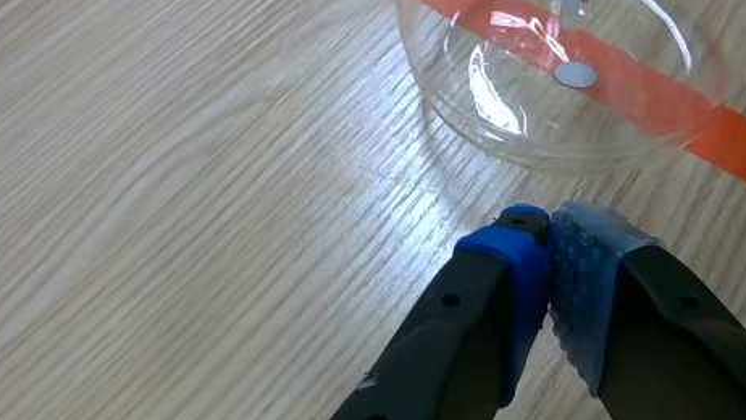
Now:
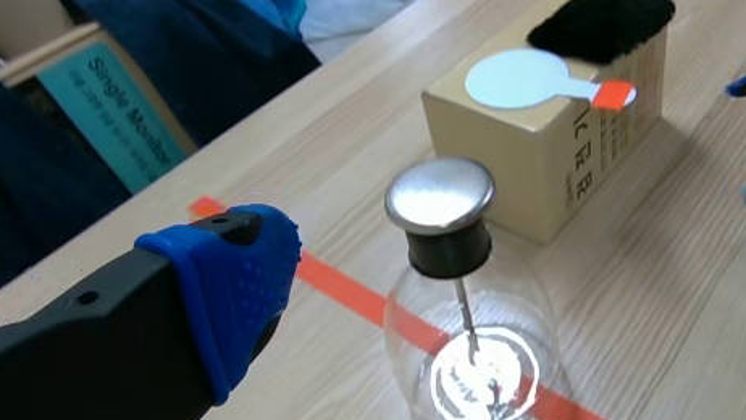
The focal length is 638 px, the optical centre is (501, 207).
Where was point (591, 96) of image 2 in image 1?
out of view
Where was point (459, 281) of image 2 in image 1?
out of view
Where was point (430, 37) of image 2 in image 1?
out of view
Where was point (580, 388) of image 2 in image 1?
out of view
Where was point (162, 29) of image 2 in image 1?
out of view
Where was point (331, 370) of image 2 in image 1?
[255, 37]
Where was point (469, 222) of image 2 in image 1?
out of view
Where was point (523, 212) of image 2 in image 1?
out of view
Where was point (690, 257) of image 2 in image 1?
out of view
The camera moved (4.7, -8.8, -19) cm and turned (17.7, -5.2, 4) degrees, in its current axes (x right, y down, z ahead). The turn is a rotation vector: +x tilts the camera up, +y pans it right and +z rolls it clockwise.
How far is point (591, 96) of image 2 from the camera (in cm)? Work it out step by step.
Match in image 1: out of view, so can't triangulate
Estimated depth ≈ 39.7 cm
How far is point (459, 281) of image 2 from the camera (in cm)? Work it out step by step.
Match in image 1: out of view, so can't triangulate
Estimated depth ≈ 29.7 cm
